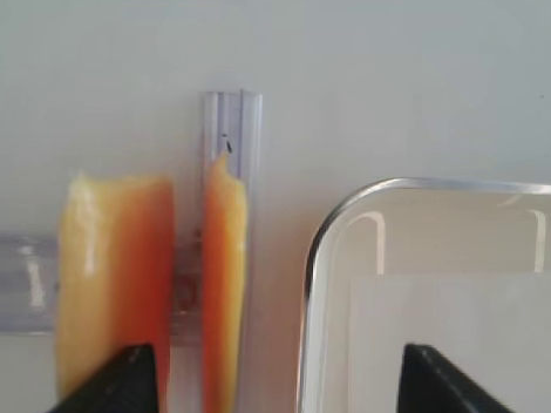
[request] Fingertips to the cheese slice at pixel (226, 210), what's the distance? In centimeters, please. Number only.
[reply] 3.8
